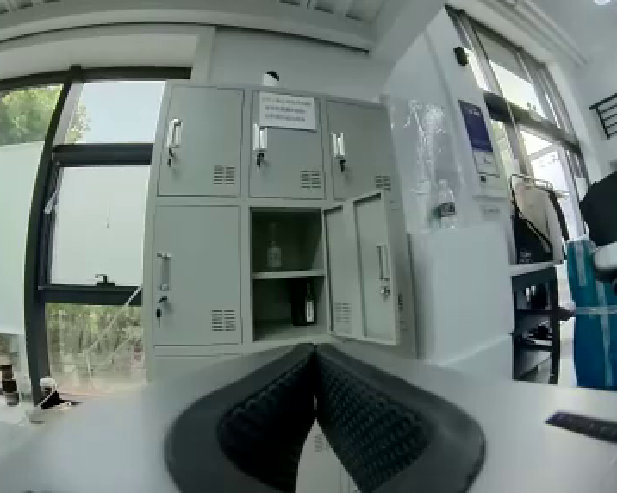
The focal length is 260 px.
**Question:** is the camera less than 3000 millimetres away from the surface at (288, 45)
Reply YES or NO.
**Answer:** YES

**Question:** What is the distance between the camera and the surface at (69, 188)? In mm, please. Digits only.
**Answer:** 1170

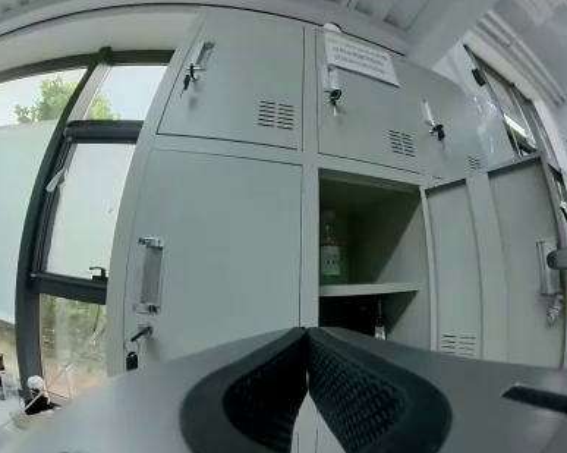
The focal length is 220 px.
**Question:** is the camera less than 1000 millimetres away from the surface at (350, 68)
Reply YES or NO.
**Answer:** YES

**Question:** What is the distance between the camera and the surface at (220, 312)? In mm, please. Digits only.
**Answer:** 303

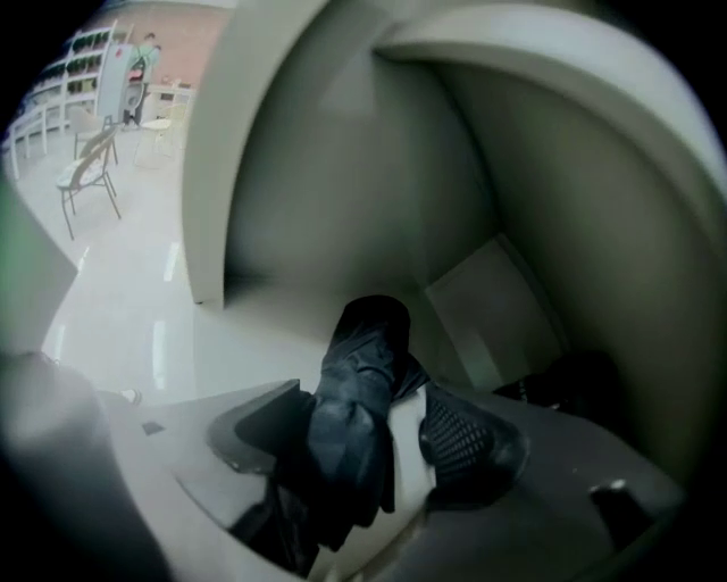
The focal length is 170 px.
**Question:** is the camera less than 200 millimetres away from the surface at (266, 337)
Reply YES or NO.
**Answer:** YES

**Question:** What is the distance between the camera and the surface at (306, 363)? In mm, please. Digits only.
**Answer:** 137

